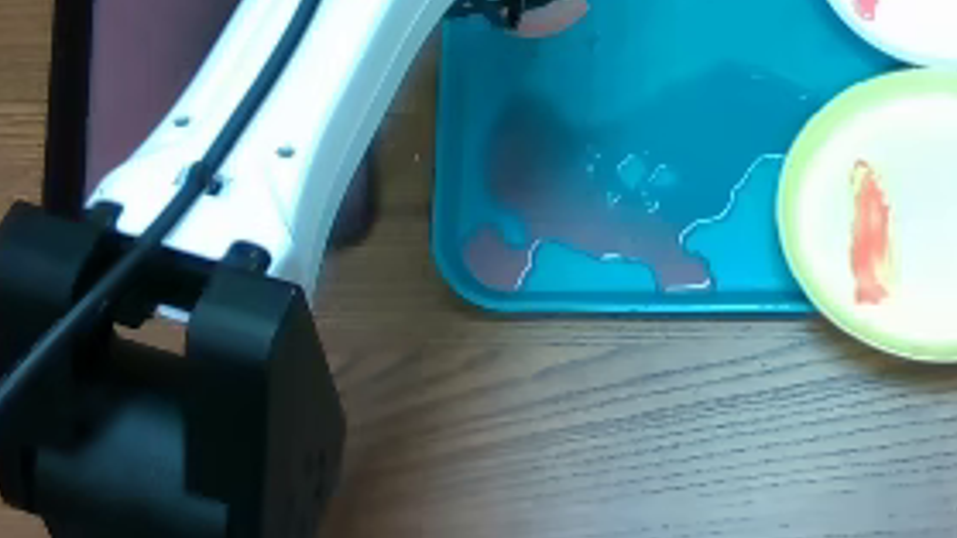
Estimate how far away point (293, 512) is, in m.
0.495
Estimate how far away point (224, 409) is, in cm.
45.1
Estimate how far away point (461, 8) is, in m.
0.744
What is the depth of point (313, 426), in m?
0.492
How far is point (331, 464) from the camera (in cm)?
52.1
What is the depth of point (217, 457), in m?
0.461
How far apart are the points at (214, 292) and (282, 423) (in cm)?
4.6
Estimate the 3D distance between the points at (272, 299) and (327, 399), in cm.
6.5
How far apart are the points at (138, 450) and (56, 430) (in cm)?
2.5
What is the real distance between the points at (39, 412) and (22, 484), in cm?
3.3
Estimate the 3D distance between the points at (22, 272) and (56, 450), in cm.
6.4
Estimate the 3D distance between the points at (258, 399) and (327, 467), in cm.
8.1
